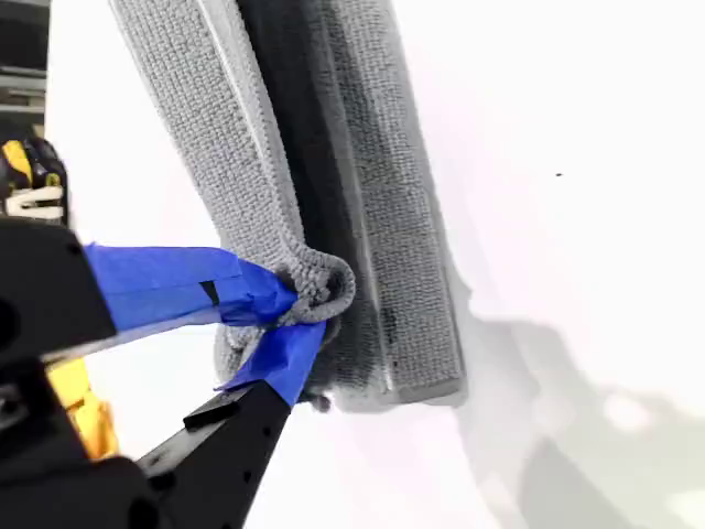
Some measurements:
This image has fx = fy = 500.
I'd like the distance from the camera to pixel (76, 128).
36.1 centimeters.
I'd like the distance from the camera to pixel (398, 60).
14.1 centimeters.
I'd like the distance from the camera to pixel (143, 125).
27.7 centimeters.
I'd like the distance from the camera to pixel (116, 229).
33.8 centimeters.
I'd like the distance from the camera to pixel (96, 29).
30.0 centimeters.
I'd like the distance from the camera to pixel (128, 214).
31.7 centimeters.
